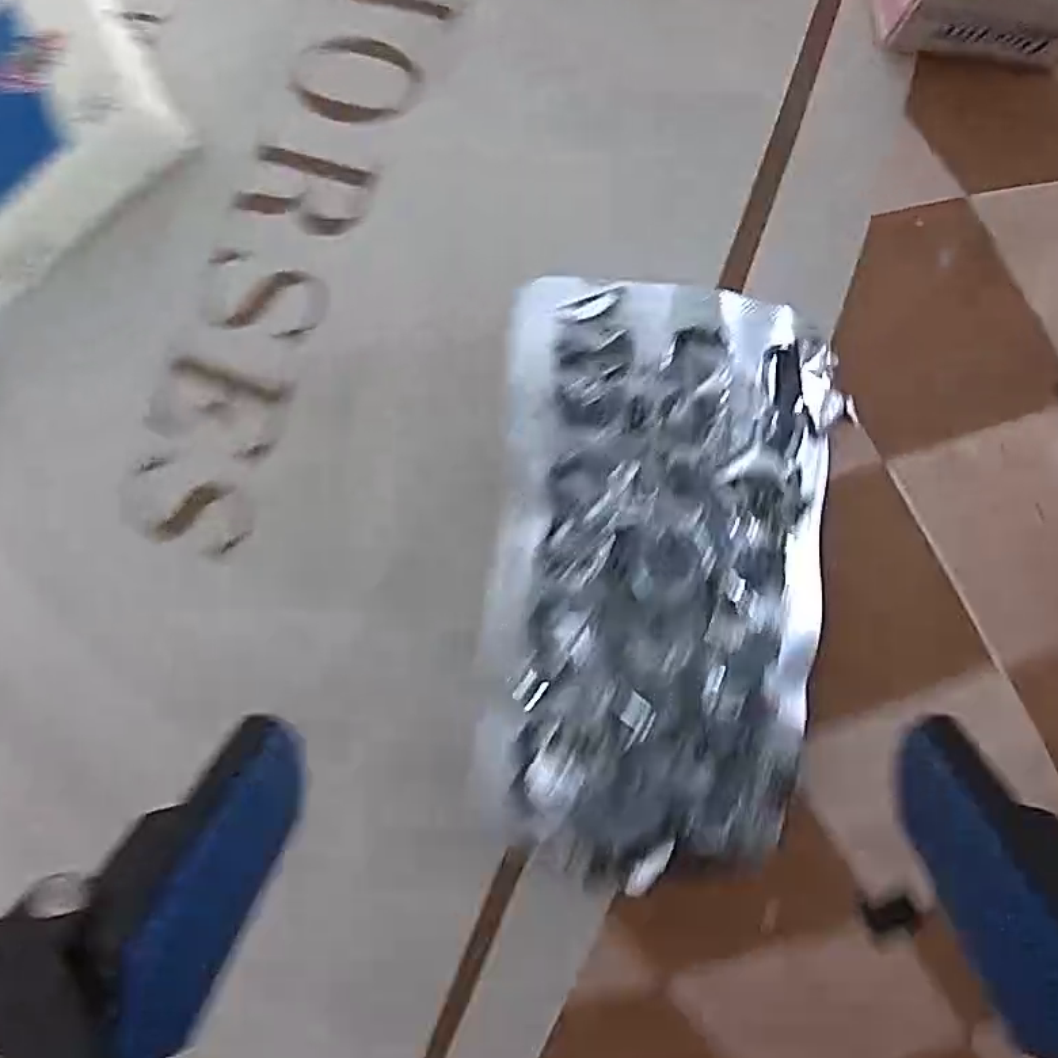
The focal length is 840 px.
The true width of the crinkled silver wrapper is 2.2 inches.
